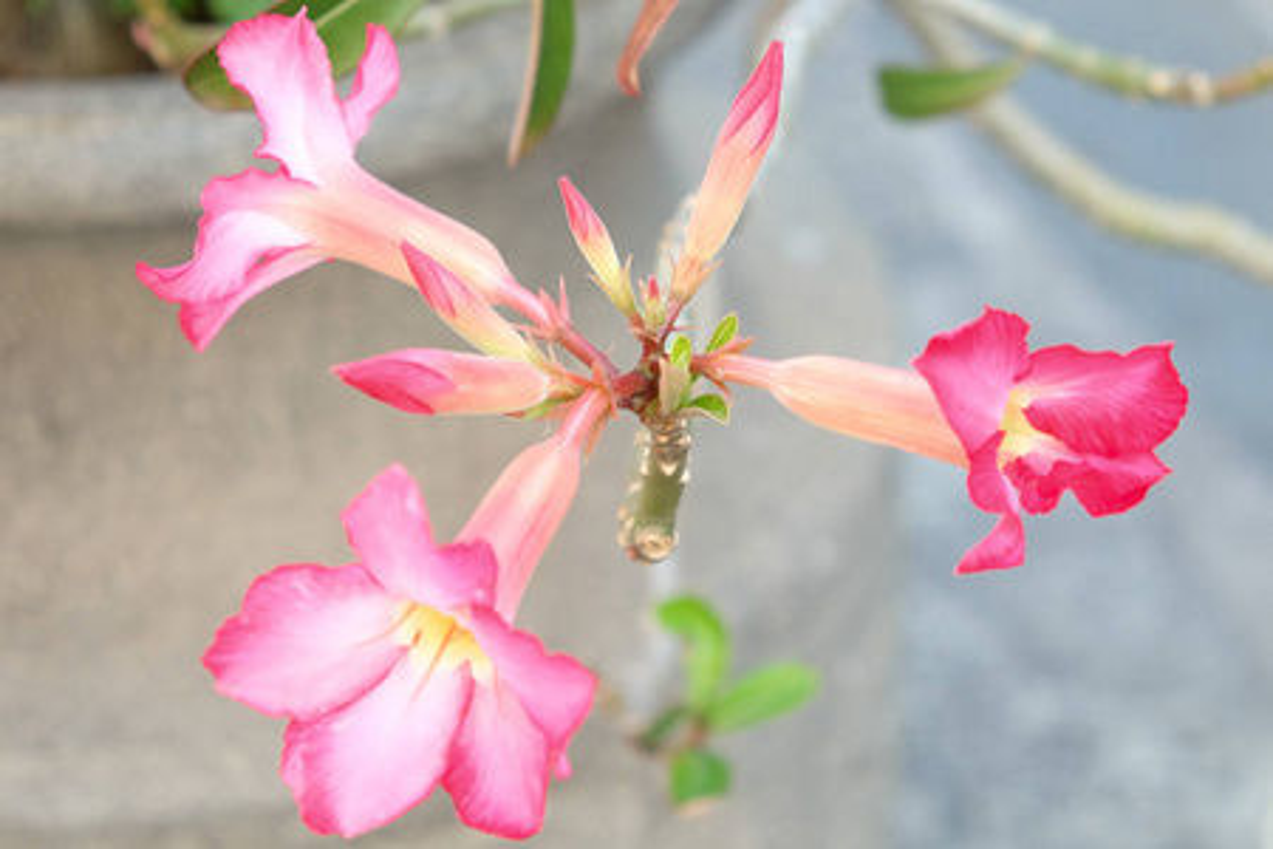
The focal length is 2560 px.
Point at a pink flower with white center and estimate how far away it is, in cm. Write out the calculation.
Location: (420, 655)
Edge pixels: (301, 813), (606, 406)
Apparent size = √((606 - 301)² + (813 - 406)²) = 509 px
Physical size ≈ 6.6 cm
Distance from the camera = focal length × physical size / apparent size = 2560 × 6.6 / 509 = 33.2 cm
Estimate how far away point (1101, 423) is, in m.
0.34
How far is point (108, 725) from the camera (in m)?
0.60
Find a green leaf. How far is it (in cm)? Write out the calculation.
Location: (943, 89)
Edge pixels: (884, 97), (1022, 69)
Apparent size = √((1022 - 884)² + (97 - 69)²) = 141 px
Physical size ≈ 3.4 cm
Distance from the camera = focal length × physical size / apparent size = 2560 × 3.4 / 141 = 61.7 cm
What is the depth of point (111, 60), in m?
0.57
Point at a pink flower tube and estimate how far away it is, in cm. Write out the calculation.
Location: (312, 188)
Edge pixels: (222, 43), (530, 318)
Apparent size = √((530 - 222)² + (318 - 43)²) = 413 px
Physical size ≈ 5.8 cm
Distance from the camera = focal length × physical size / apparent size = 2560 × 5.8 / 413 = 36.0 cm
